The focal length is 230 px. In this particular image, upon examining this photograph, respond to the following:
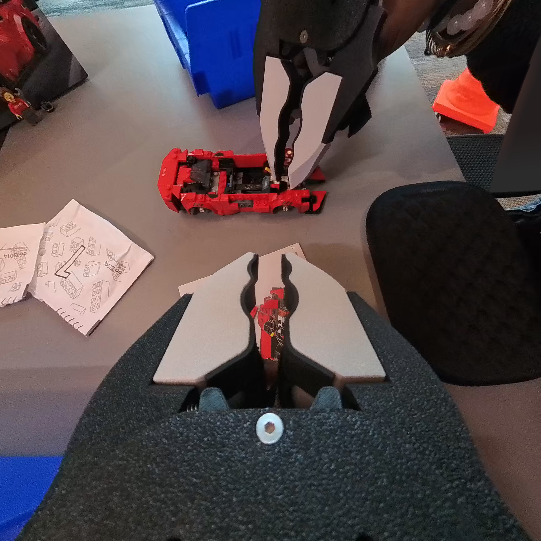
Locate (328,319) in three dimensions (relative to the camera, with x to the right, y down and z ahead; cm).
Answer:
(2.1, 1.8, 8.2)

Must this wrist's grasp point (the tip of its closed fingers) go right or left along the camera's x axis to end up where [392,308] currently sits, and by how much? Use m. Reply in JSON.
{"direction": "right", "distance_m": 0.106}

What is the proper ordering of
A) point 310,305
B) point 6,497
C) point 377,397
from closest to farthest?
point 377,397 → point 310,305 → point 6,497

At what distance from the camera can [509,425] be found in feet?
0.56

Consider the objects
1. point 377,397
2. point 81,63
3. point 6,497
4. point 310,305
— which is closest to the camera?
point 377,397

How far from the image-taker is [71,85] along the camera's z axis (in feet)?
1.09

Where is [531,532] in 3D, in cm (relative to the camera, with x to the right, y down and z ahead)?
(17.1, 17.2, 14.9)

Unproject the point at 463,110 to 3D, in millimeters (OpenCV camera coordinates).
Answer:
(937, -776, 1103)

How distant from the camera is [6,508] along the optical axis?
99 mm

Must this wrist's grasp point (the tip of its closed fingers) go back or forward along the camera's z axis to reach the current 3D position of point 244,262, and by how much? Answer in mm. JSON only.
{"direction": "back", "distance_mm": 28}

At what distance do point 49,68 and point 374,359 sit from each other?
508mm

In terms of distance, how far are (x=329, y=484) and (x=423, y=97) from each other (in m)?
0.40

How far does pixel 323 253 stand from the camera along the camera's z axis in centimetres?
22.6

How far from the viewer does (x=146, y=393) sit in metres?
0.06

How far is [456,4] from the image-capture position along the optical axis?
150mm

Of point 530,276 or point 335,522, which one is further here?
point 530,276

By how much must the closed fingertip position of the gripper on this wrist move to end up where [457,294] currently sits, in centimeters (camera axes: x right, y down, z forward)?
(15.3, 2.8, 4.2)

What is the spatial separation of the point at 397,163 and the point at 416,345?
19.8 cm

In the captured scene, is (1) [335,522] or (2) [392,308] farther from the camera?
(2) [392,308]

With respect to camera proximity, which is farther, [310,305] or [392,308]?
[392,308]

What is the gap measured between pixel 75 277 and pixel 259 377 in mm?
207

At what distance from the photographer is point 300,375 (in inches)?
2.84

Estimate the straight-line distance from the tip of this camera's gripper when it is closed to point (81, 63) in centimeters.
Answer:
48.7

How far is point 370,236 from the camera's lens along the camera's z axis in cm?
22.2

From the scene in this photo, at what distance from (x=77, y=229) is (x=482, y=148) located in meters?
0.51

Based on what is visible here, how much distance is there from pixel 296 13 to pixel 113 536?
0.24 metres

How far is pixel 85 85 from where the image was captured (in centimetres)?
34.0
